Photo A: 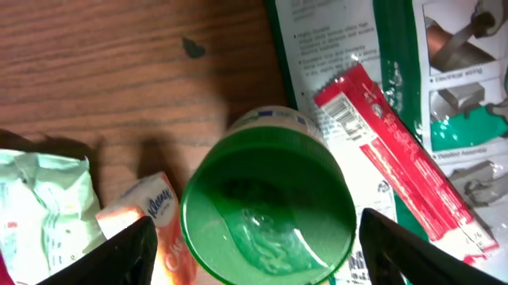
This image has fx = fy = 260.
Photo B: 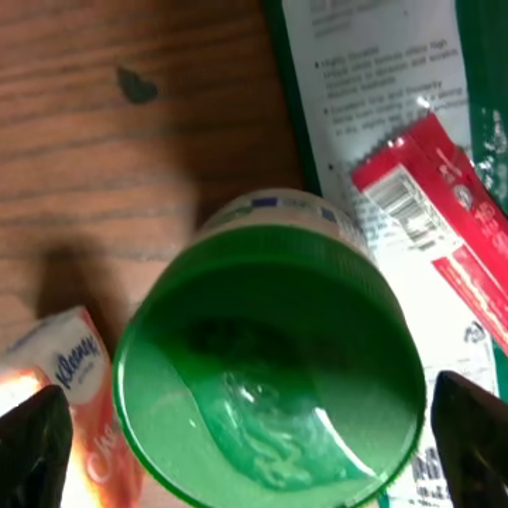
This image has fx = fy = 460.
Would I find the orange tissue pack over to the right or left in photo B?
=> left
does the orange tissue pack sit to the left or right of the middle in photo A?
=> left
